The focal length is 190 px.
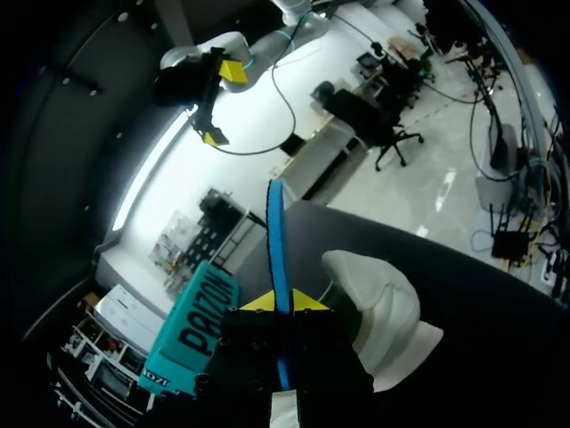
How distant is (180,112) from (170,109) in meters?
0.370

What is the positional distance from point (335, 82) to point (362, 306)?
3911mm

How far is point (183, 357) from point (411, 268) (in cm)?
38.8

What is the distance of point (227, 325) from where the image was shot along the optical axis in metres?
0.070

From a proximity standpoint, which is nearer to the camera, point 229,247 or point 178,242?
point 178,242

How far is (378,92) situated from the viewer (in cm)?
130.5

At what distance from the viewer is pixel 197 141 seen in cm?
269.0

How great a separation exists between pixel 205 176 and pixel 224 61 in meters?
2.971

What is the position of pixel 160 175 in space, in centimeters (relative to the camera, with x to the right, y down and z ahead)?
(-216.6, -75.7, 268.4)

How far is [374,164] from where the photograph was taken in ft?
6.810

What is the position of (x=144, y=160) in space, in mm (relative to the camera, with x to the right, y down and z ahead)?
(-2095, -861, 2125)

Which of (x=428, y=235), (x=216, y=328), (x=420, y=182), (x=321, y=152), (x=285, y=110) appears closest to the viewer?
(x=216, y=328)

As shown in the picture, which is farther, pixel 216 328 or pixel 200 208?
pixel 200 208

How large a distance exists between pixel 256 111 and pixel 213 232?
2.068 meters

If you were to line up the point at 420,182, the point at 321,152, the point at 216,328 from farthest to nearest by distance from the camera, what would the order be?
1. the point at 321,152
2. the point at 420,182
3. the point at 216,328

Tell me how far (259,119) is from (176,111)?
140.1cm

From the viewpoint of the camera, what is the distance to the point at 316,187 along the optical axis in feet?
10.567

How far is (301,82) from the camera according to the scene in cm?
275.8

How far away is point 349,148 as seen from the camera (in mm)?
3113

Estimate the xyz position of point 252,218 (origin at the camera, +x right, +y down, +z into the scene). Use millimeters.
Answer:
(-528, -14, 2967)

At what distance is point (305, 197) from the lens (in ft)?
10.640

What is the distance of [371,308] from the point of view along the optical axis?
95 mm

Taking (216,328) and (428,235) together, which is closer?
(216,328)
